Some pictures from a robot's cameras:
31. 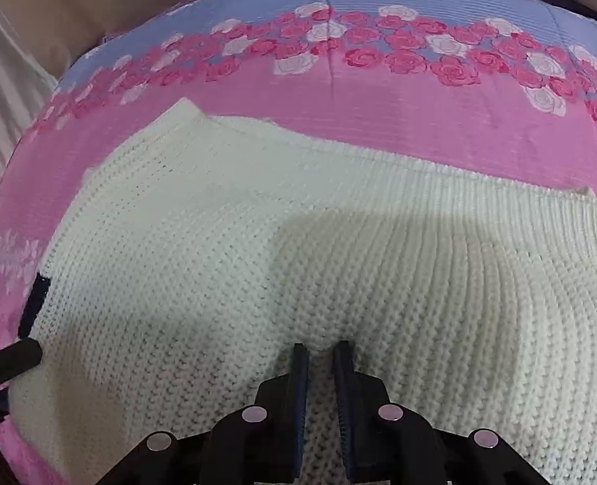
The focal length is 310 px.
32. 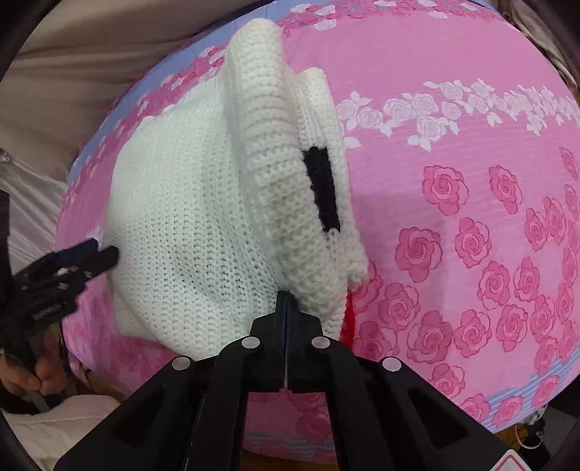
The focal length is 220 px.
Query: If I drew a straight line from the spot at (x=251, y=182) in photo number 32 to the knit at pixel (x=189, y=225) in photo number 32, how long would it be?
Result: 6.2 centimetres
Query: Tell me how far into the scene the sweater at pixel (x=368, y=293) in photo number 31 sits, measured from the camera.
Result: 11.5 centimetres
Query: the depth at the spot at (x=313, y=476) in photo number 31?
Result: 8.6 centimetres
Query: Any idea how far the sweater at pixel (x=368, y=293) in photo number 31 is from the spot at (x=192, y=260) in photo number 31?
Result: 8.0 centimetres
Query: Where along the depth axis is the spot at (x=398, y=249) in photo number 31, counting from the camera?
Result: 12.3 centimetres
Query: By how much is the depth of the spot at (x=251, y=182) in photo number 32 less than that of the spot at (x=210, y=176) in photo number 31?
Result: 6.6 centimetres
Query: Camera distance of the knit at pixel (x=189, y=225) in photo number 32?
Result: 13.5 centimetres
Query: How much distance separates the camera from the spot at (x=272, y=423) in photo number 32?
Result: 13.4 centimetres
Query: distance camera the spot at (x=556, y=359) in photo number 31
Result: 8.1 centimetres
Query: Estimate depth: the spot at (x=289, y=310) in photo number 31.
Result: 12.0 centimetres
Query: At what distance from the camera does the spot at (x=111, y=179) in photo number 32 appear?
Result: 30.7 centimetres
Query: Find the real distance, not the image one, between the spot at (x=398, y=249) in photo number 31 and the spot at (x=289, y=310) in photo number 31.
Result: 5.1 centimetres
